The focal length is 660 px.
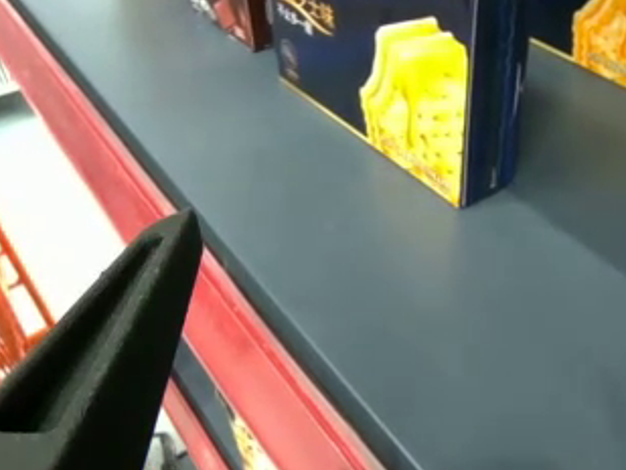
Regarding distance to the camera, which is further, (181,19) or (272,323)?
(181,19)

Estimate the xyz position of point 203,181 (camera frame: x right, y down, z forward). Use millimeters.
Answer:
(-53, -27, 344)

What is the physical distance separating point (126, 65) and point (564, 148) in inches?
11.00

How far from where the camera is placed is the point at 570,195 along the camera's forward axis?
0.300 meters

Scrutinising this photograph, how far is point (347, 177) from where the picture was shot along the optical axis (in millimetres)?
331

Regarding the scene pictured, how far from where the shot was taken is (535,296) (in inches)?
10.12

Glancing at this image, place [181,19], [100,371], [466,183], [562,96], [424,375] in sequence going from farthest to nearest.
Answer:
[181,19], [562,96], [466,183], [424,375], [100,371]

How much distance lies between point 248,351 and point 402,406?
72mm

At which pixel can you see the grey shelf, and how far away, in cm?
[580,357], 23.2 cm

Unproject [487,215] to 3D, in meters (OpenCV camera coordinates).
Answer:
(0.081, -0.009, 0.298)

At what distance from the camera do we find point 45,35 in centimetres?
49.3

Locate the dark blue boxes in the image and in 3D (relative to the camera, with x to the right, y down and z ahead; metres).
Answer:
(398,41), at (0.039, -0.086, 0.293)

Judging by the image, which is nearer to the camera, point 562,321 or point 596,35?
point 562,321

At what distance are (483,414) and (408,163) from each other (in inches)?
5.57

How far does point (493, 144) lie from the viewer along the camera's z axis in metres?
0.289

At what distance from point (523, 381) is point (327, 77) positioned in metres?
0.201

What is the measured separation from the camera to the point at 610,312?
0.803ft

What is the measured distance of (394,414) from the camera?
0.228 meters

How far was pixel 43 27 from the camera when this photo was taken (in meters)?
0.498
